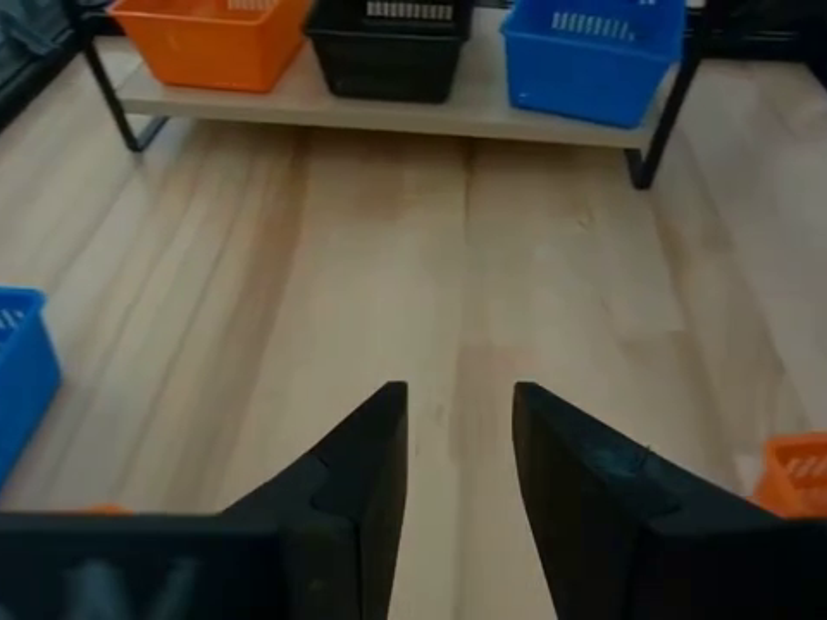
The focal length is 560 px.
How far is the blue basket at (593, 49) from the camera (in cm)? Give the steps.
Actual span ≈ 10.5 cm
Edge pixels: (507, 63), (674, 63)
Span in the image = 674 - 507 = 167 px
Depth = focal length × actual span / span in the image = 560 × 10.5 / 167 = 35.2 cm
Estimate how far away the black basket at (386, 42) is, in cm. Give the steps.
Actual span ≈ 9.7 cm
Edge pixels: (316, 51), (459, 51)
Span in the image = 459 - 316 = 143 px
Depth = focal length × actual span / span in the image = 560 × 9.7 / 143 = 38.0 cm
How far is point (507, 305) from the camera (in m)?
0.346
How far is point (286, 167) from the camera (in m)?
0.433
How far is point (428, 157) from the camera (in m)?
0.443
